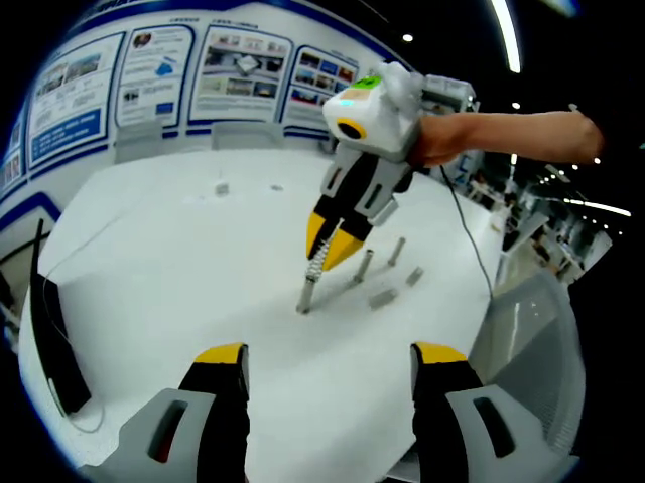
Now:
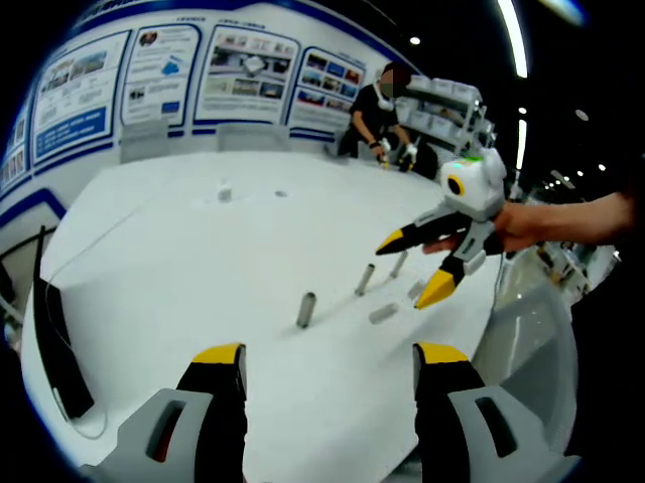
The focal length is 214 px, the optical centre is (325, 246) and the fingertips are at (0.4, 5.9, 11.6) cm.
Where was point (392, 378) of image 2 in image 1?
[393, 368]
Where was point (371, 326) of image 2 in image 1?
[370, 312]
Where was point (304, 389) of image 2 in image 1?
[306, 378]
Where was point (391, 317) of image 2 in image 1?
[391, 302]
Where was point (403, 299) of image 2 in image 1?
[402, 285]
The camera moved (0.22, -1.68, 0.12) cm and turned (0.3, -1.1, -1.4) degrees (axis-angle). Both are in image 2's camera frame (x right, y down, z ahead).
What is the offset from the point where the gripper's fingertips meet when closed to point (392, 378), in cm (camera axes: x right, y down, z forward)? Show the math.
Match in image 1: (393, 368)
Lens distortion: too large to triangulate
Estimated depth ≈ 21.9 cm
Right of the camera ≈ 8.3 cm
Down from the camera ≈ 16.4 cm
Offset = (right, down, depth) - fingertips = (8.3, 16.4, 21.9) - (0.4, 5.9, 11.6) = (7.9, 10.5, 10.3) cm
Would closing now pinch that exact spot? no
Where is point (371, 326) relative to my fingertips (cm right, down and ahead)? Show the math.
Match in image 1: (370, 312)
Lens distortion: too large to triangulate
Estimated depth ≈ 28.5 cm
Right of the camera ≈ 6.5 cm
Down from the camera ≈ 11.4 cm
Offset = (right, down, depth) - fingertips = (6.5, 11.4, 28.5) - (0.4, 5.9, 11.6) = (6.1, 5.5, 16.9) cm
Would closing now pinch that exact spot? no
